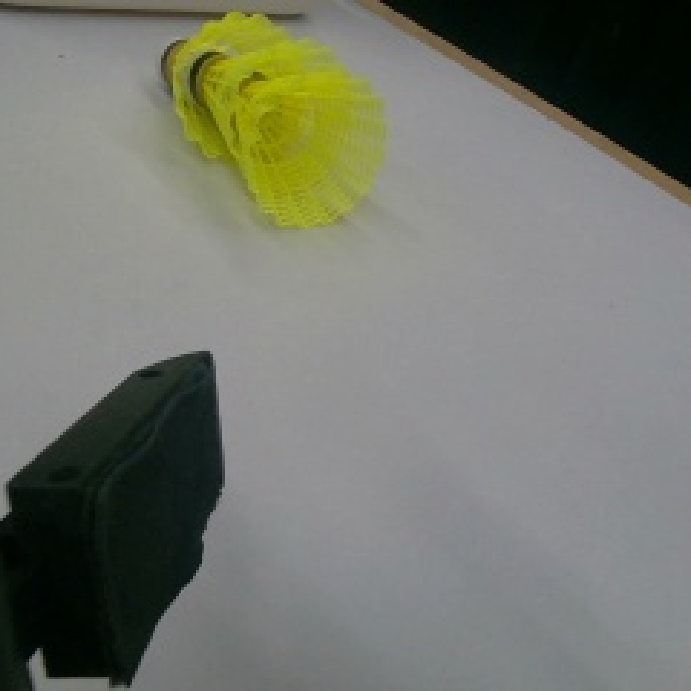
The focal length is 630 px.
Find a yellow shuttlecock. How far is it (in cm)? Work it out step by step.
Position in the image: (283, 116)
Endpoints: (232, 159), (331, 55)
Apparent size = √((331 − 232)² + (159 − 55)²) = 144 px
True size ≈ 6.2 cm
Depth = focal length × true size ÷ apparent size = 630 × 6.2 ÷ 144 = 27.1 cm
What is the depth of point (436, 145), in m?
0.369
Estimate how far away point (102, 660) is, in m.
0.065
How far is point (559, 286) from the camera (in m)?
0.292
